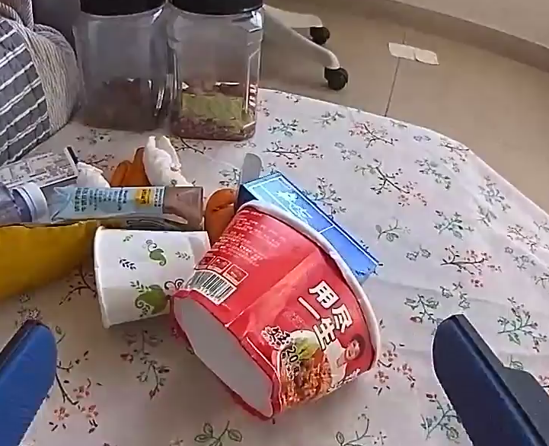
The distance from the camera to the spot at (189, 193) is 34.5 cm.
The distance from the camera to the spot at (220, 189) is 41.1 cm.
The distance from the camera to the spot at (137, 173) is 42.1 cm.
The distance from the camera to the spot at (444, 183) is 48.0 cm.
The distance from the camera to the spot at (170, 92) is 48.3 cm.
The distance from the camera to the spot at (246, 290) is 25.1 cm.
